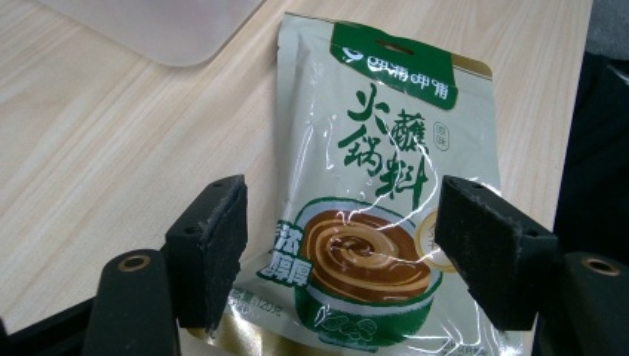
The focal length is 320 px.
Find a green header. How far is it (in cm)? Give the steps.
Pixel: (410, 64)
Endpoints: (332, 34), (455, 84)
Size in the image = √((455 − 332)² + (84 − 34)²) = 133 px
True size ≈ 7.3 cm
Depth = focal length × true size ÷ size in the image = 320 × 7.3 ÷ 133 = 17.6 cm
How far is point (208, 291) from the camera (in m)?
0.068
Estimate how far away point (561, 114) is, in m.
0.189
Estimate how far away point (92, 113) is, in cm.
15.1
